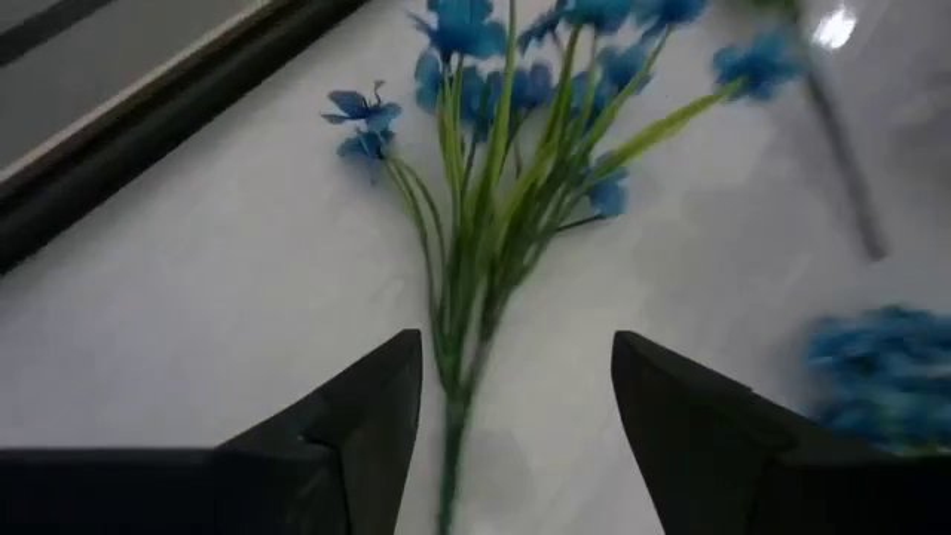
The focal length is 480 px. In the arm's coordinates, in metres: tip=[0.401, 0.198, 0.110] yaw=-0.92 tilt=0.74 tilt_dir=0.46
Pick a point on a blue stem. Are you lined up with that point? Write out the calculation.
Blue stem: pixel (462, 401)
Spot straight below the gripper: (464, 403)
Gap right in the image: about -0.001 m
Gap up in the image: about 0.001 m
Image right, in the arm's axes = (cos(yaw), sin(yaw)) = (cos(-0.92), sin(-0.92)) = (0.606, -0.796)
Image up, in the arm's axes = (-sin(yaw), cos(yaw)) = (0.796, 0.606)
Move = gap right * image right + gap up * image up = -0.001 * (0.606, -0.796) + 0.001 * (0.796, 0.606) = (0.000, 0.001) m
Target = tip + move = (0.401, 0.198) + (0.000, 0.001) = (0.401, 0.199) m
Distance to move = sqrt(0.000^2 + 0.001^2) = 0.001 m
Lined up (within 0.02 m)? 0.001 < 0.02, so yes
